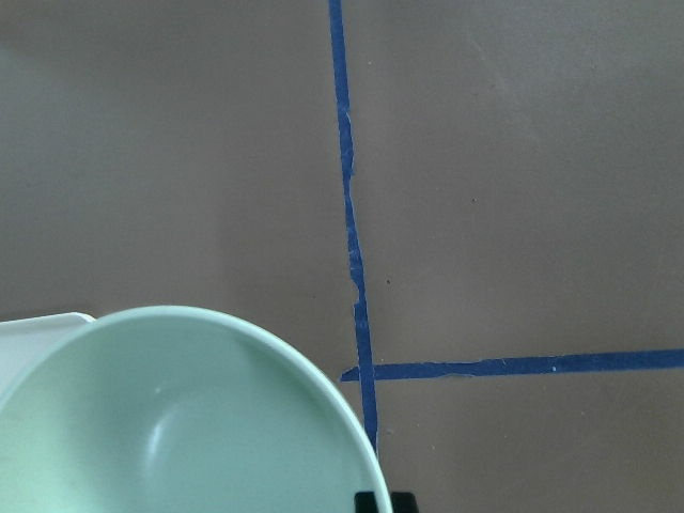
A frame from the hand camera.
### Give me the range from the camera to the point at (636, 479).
26.1 centimeters

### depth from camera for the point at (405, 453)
31.0 centimeters

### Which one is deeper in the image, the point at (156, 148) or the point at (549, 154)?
the point at (156, 148)

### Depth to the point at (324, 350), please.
33.7 centimeters

